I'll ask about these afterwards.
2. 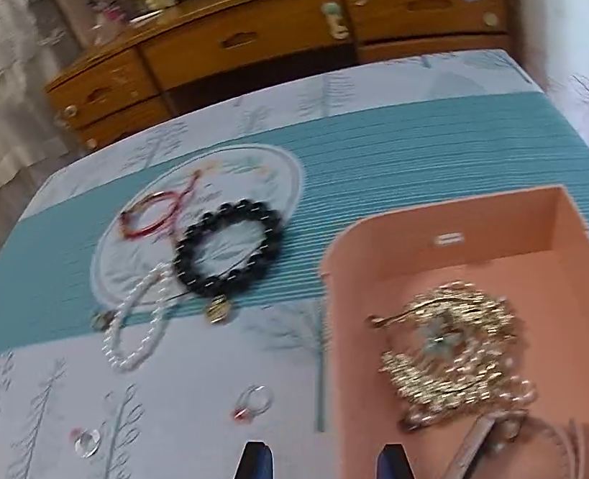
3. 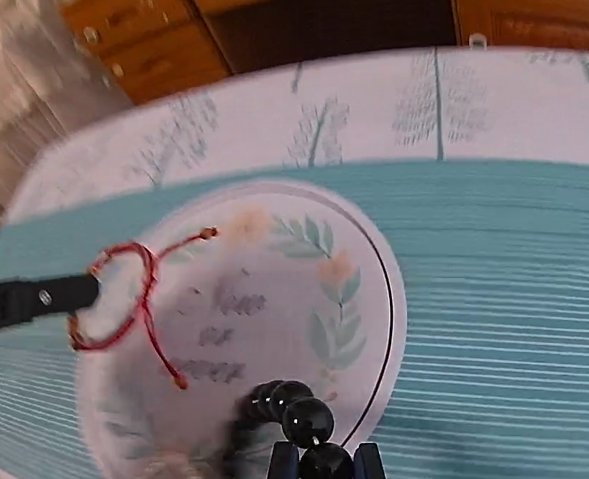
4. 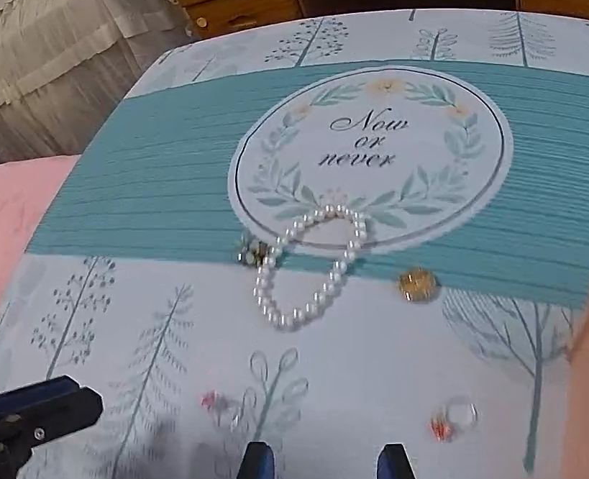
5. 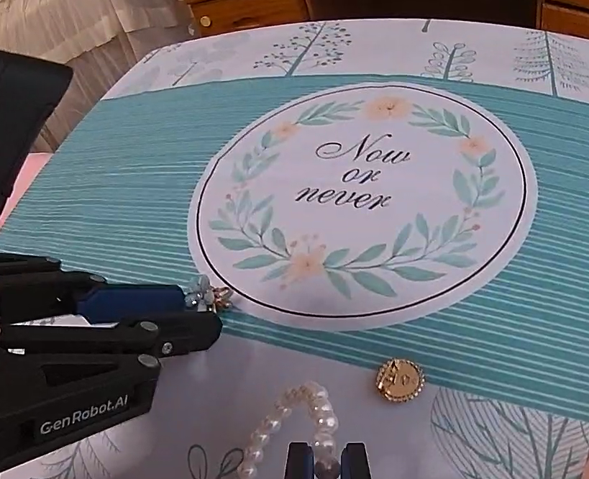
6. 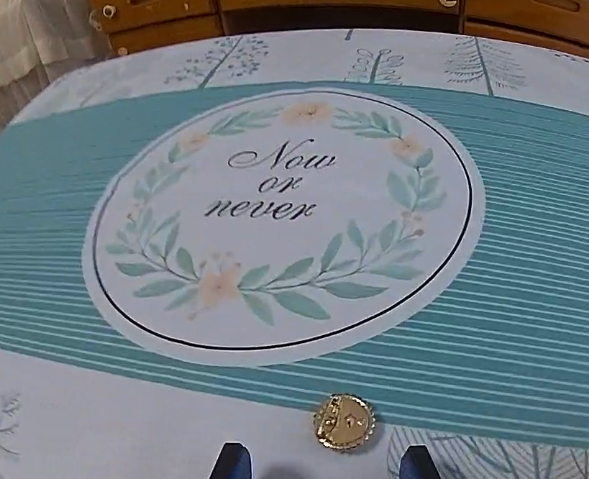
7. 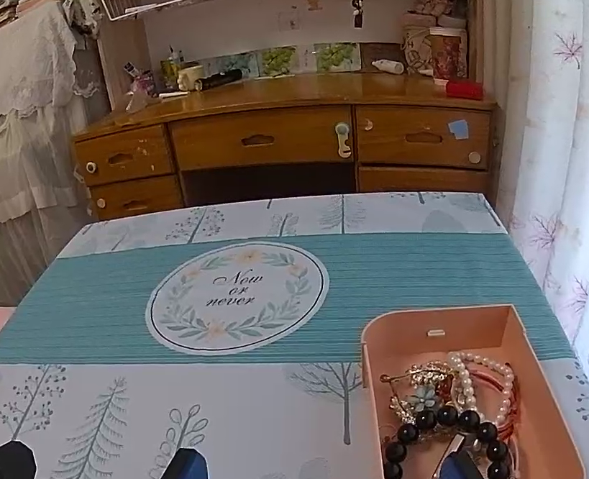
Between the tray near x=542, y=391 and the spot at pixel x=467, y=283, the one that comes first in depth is the tray near x=542, y=391.
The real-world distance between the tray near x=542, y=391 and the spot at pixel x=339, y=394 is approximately 16.1 centimetres.
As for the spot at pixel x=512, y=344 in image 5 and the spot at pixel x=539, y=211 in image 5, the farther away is the spot at pixel x=539, y=211 in image 5.
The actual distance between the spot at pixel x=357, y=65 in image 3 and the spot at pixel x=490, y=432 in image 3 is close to 28.3 centimetres.
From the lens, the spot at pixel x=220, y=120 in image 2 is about 50.9 centimetres away.
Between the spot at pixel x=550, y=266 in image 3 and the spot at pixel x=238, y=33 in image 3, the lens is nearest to the spot at pixel x=550, y=266 in image 3.
